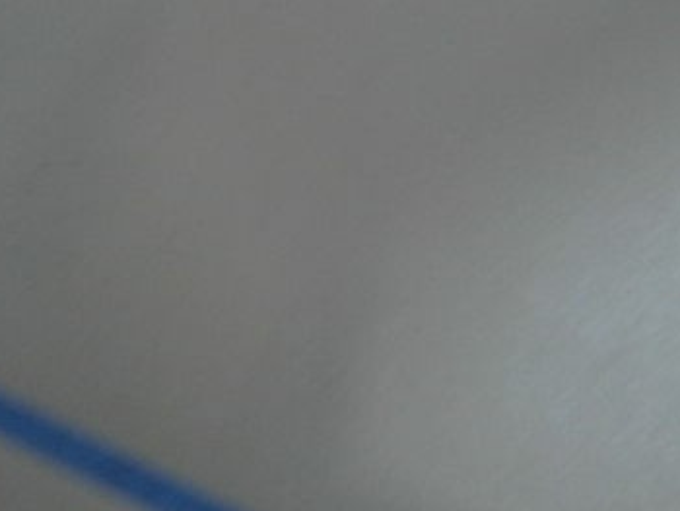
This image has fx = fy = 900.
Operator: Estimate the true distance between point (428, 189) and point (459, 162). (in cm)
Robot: About 1.4 cm.
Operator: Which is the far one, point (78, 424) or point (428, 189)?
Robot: Point (428, 189) is deeper.
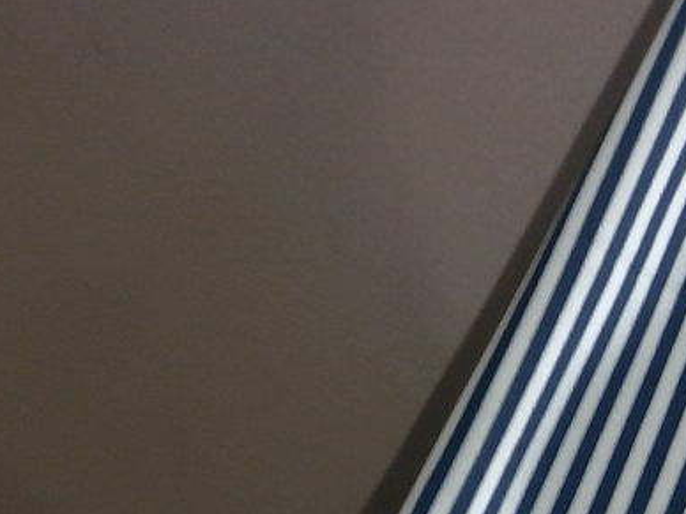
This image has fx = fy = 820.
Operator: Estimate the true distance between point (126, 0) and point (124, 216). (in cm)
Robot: About 4.4 cm.
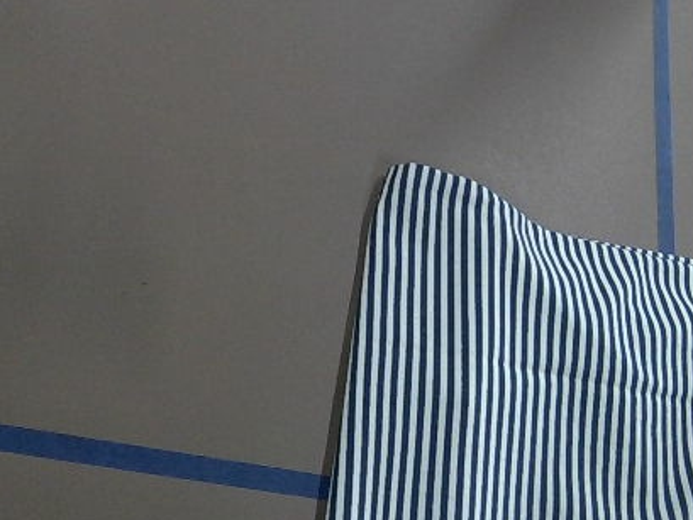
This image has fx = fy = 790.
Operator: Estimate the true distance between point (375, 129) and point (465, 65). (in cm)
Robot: About 6.7 cm.
